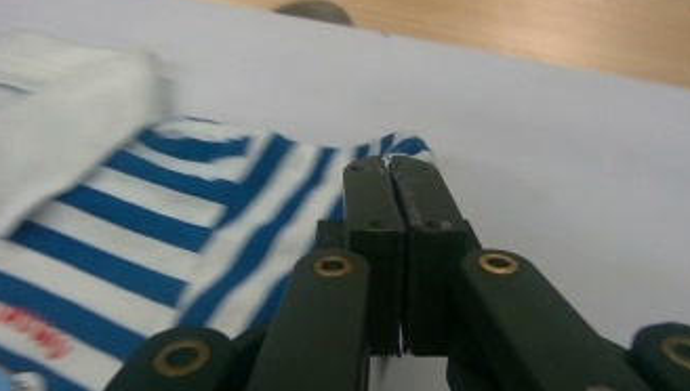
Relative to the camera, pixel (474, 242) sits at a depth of 3.3 in.
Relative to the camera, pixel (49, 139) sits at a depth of 6.4 in.
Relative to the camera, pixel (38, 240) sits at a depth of 6.2 in.
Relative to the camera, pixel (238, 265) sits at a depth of 5.8 in.
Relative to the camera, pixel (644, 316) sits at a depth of 5.2 in.
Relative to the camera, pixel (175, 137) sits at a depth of 6.7 in.
